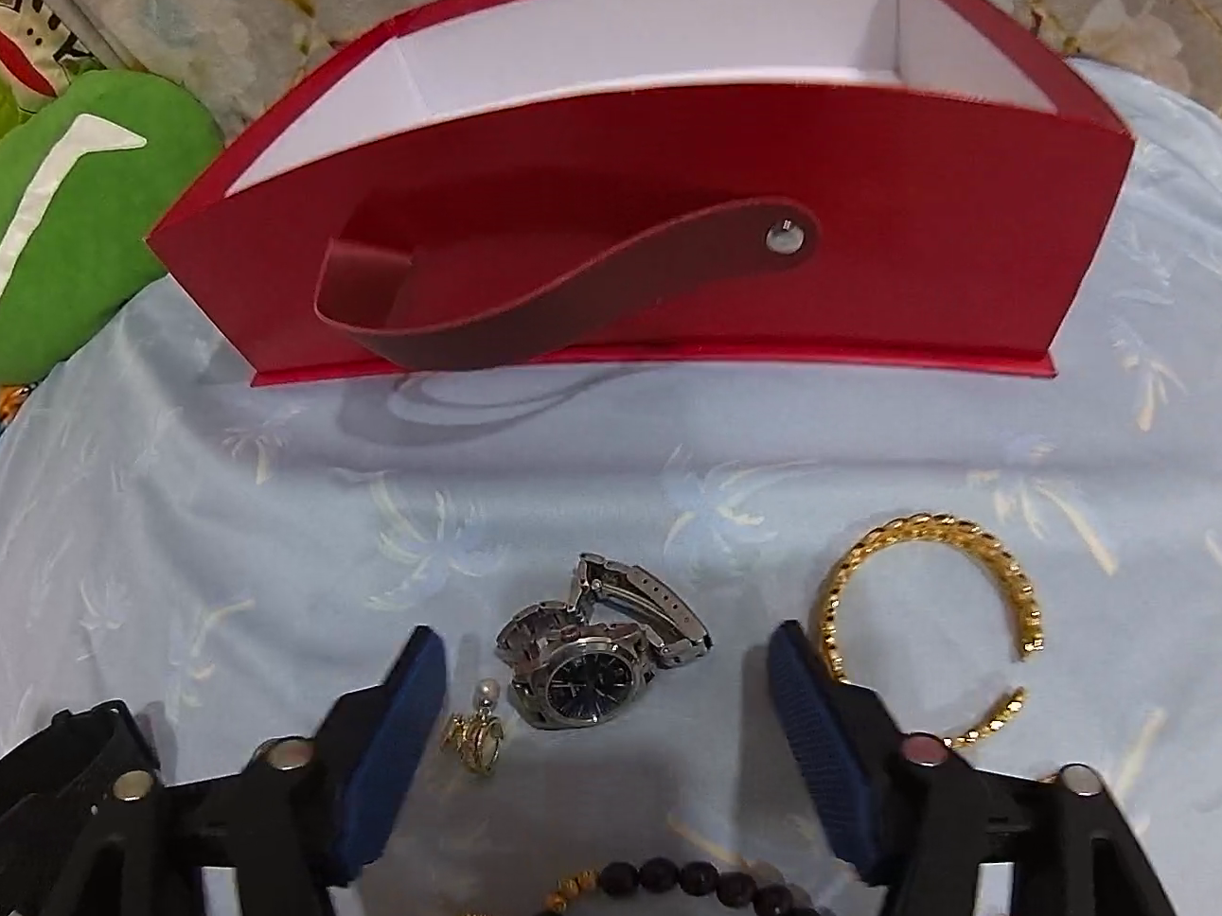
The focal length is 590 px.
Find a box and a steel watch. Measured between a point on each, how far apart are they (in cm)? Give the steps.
Box: at (653, 233), depth ≈ 13.3 cm
Steel watch: at (596, 659), depth ≈ 12.0 cm
Offset in the image plane ≈ 9.9 cm
Depth offset = 13.3 − 12.0 = 1.3 cm
Distance = √(offset in the image plane² + depth offset²) = √(9.9² + 1.3²) = 10.0 cm
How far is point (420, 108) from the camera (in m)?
0.328
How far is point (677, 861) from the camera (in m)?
0.104
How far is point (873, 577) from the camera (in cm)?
13.1
